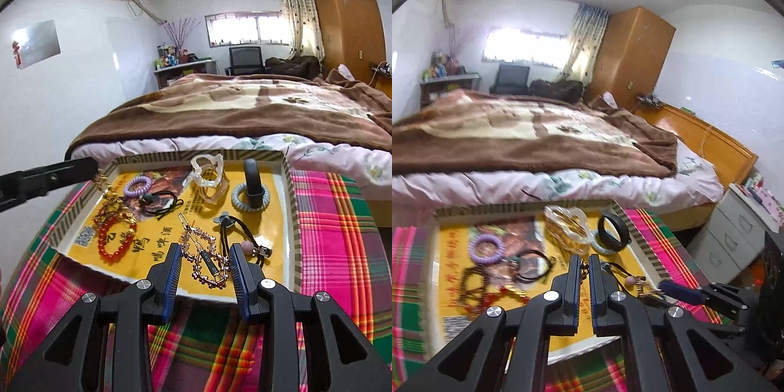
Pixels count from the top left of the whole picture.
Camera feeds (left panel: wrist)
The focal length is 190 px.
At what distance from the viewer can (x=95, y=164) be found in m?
0.129

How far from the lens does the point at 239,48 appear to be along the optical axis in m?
1.813

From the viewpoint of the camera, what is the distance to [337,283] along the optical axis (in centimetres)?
13.4

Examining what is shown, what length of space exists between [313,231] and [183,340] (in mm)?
189

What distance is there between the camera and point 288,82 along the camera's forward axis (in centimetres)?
119.7

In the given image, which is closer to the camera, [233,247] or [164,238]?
[233,247]

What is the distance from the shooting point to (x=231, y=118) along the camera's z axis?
61.2cm

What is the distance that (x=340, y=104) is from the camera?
2.411 feet

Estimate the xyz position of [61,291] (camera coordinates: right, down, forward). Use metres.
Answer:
(-0.192, 0.132, 0.185)

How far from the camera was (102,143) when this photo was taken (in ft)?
2.049

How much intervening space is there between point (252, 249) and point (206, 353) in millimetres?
114

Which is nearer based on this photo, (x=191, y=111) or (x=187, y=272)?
(x=187, y=272)

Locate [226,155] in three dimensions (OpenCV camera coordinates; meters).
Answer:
(0.050, -0.067, 0.301)

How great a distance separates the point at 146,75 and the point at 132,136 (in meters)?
1.897

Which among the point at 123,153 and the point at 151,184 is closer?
the point at 151,184

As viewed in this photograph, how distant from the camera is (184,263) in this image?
0.638ft

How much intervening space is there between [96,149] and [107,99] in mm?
1251
